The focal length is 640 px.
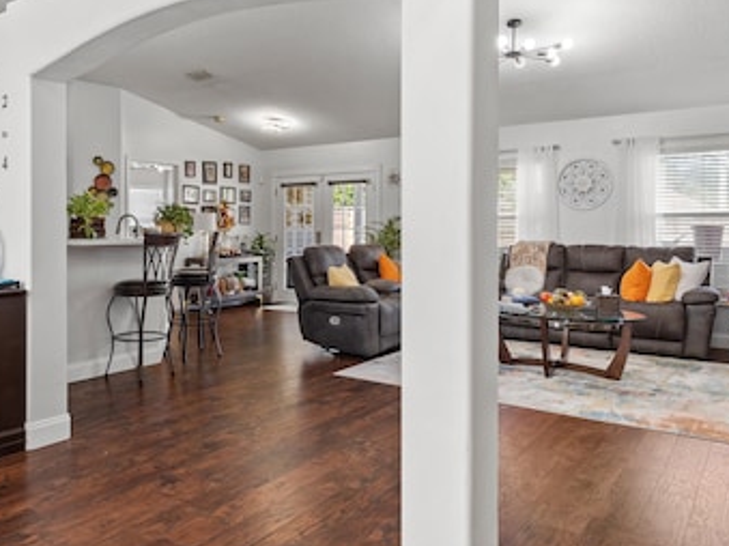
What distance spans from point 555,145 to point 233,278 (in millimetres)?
4542

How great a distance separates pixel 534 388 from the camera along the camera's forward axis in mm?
4853

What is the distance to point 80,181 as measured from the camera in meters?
5.85

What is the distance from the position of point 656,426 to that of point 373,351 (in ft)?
7.65

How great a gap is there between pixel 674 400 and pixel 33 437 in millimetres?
3993

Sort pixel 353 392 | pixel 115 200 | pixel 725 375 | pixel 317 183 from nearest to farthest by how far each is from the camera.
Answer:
pixel 353 392 → pixel 725 375 → pixel 115 200 → pixel 317 183

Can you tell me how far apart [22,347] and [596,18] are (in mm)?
4367

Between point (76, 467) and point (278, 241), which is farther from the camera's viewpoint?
point (278, 241)

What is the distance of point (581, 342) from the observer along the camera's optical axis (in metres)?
6.49

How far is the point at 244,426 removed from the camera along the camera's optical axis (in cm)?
372

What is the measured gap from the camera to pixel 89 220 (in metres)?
4.42

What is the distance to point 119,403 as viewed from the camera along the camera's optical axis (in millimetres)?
4060

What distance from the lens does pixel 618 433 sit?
389 cm

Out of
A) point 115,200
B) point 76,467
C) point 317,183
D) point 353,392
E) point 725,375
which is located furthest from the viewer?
point 317,183

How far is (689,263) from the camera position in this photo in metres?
6.50

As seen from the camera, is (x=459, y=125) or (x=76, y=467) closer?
(x=459, y=125)

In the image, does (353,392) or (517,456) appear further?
(353,392)

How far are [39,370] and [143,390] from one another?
1189 mm

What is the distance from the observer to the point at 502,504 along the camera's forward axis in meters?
2.86

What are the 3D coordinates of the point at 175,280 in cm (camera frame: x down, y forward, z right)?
(6, 537, -165)

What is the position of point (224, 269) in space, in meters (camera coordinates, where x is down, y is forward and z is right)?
(-0.05, 9.02, -2.04)

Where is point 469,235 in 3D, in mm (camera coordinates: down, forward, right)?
(-112, 1885, 289)

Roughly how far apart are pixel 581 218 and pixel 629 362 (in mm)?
2100
